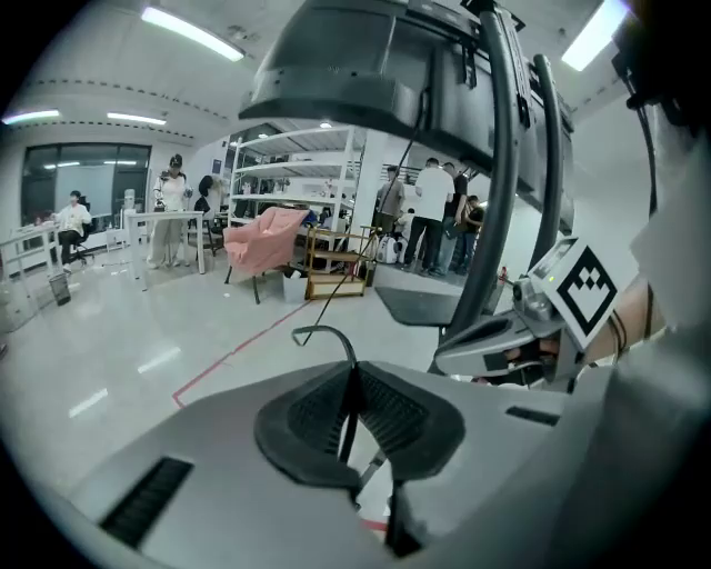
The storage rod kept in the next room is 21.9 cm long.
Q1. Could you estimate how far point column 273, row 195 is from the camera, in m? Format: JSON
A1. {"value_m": 1.95}

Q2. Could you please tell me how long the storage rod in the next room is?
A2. 21.9 cm

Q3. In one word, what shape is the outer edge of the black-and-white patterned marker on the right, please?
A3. Square

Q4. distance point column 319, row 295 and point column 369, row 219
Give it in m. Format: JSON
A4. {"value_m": 1.20}

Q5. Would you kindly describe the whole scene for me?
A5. This is a wide fisheye view of a bright indoor room with a shiny, pale floor, and a gripper's jaws fill the foreground. A large dark screen-like panel on a stand looms overhead, and a second gripper-like device with a patterned marker is on the right. Further back there are an armchair, white shelves, tables and several people.

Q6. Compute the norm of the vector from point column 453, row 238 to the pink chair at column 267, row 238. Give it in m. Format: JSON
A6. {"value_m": 2.41}

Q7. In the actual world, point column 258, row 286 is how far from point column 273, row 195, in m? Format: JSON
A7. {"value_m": 1.22}

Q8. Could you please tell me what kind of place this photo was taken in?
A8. An indoor workshop or office

